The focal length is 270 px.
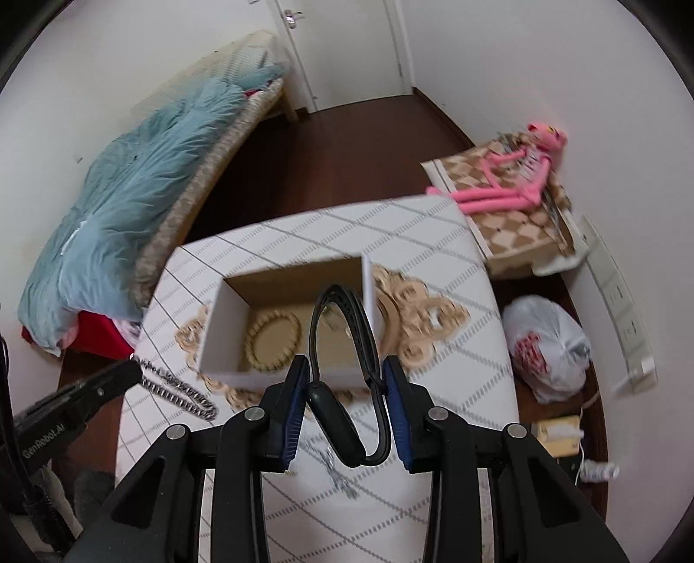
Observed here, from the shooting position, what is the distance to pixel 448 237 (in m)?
0.33

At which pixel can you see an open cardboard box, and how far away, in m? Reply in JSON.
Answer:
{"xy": [217, 329], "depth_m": 0.273}

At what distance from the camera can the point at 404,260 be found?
1.086 ft

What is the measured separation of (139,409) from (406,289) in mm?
439

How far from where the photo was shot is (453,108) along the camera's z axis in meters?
1.14

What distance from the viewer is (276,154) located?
1575mm

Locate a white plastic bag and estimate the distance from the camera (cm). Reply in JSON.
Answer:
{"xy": [547, 342], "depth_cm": 45.1}

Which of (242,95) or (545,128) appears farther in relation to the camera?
(242,95)

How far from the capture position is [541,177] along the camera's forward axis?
475 mm

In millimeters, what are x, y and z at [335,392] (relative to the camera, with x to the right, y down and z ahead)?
(-11, 101, 263)

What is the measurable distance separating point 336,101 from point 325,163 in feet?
3.51

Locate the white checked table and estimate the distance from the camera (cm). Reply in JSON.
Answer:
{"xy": [434, 243], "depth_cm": 33.5}

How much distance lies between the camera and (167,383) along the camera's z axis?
313 mm

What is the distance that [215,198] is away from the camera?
1.45 metres

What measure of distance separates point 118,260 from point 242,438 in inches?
23.38

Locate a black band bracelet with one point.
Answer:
(343, 347)

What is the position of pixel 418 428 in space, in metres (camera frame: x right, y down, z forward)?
(0.022, 0.041, 0.072)

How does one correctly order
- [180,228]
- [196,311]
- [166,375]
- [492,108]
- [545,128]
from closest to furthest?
1. [166,375]
2. [196,311]
3. [545,128]
4. [180,228]
5. [492,108]

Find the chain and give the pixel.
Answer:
[182,386]

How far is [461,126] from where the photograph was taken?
113.1cm

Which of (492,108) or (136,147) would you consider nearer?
(492,108)

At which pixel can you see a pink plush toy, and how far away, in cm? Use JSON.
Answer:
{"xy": [516, 182], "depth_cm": 58.6}

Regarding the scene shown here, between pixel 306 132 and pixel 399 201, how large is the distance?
169.2 centimetres
